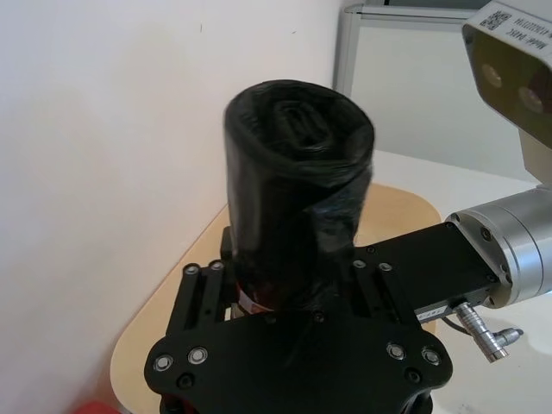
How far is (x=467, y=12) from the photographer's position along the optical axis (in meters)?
0.563

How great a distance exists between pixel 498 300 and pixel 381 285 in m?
0.074

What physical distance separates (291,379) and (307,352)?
0.033 ft

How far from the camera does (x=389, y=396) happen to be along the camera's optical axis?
9.1 centimetres

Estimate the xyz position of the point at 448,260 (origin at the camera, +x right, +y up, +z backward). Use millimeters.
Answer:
(87, -26, -170)

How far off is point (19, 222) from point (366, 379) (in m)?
0.213

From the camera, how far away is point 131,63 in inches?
9.86

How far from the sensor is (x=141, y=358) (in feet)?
0.992

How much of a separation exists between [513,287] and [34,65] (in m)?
0.276

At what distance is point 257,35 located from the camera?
40.5 centimetres

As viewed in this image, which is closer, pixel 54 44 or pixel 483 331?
pixel 483 331

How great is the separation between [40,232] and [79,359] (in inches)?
4.89

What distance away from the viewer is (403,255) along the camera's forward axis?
0.174 meters

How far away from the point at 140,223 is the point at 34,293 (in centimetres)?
10.2

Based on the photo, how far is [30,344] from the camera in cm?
23.0

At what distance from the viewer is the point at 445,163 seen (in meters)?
0.714

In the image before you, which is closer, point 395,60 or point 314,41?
point 314,41

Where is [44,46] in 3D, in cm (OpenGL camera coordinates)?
(-13.1, 9.2, -19.1)

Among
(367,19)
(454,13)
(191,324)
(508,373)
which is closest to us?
(191,324)

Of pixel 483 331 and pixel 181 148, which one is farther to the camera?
pixel 181 148

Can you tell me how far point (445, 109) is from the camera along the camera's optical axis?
2.176ft

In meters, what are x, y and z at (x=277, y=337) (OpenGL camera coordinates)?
(0.001, -0.042, -0.111)

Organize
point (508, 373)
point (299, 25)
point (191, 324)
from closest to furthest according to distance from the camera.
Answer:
point (191, 324)
point (508, 373)
point (299, 25)
